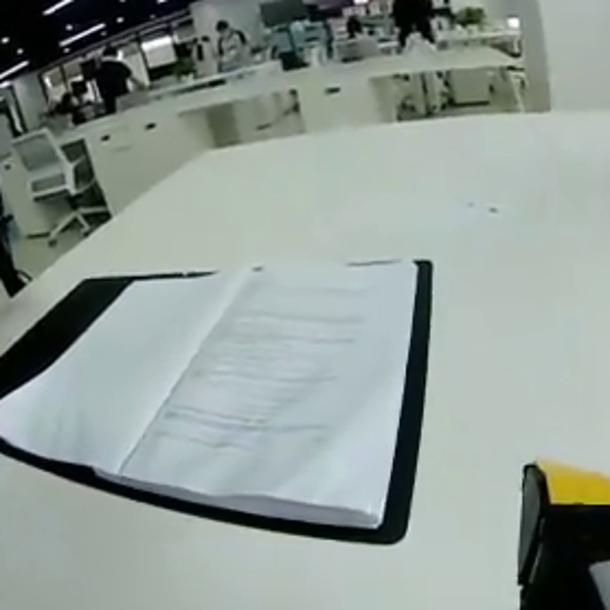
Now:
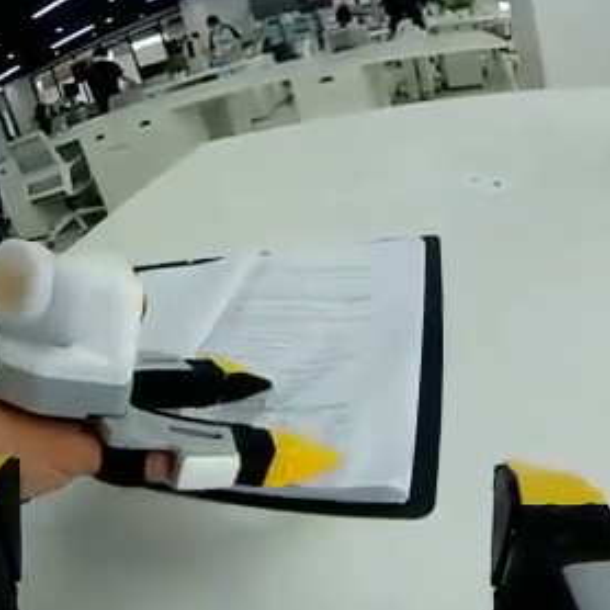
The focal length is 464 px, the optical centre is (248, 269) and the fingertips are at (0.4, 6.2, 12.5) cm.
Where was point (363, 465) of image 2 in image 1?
[337, 488]
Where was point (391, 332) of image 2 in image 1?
[376, 355]
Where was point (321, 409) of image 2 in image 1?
[300, 429]
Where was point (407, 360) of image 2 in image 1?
[389, 384]
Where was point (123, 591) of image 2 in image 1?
[100, 595]
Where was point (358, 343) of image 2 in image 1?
[342, 365]
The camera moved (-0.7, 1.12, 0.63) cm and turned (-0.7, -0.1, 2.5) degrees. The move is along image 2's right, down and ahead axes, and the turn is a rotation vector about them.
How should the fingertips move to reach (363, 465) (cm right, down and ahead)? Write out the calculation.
Same point in image 1: (337, 488)
Lens distortion: large, but it has little effect on this depth
With the camera's turn undone = (337, 488) rotated by (0.7, 0.1, -2.5) degrees = (347, 477)
Disparity in x = 347 - 363 = -16 px
Pixels from centre = 347 - 248 = 99 px
Depth = (focal length × move right - pixels from centre × move ahead) / disparity = (464 × (-0.7) - 99 × 0.63) / (-16) = (-324.8 - 62.37) / (-16) = -387.17 / (-16) = 24.2 cm
Right of the camera ≈ 6.6 cm
Down from the camera ≈ 11.2 cm
From the fingertips = (right, down, depth) - fingertips = (6.6, 11.2, 24.2) - (0.4, 6.2, 12.5) = (6.2, 5.0, 11.7) cm
Between the fingers? no
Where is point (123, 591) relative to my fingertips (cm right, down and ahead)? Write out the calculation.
Same point in image 1: (100, 595)
Lens distortion: too large to triangulate
Depth ≈ 21.8 cm
Right of the camera ≈ -7.4 cm
Down from the camera ≈ 19.0 cm
From the fingertips = (right, down, depth) - fingertips = (-7.4, 19.0, 21.8) - (0.4, 6.2, 12.5) = (-7.8, 12.8, 9.3) cm
Between the fingers? no
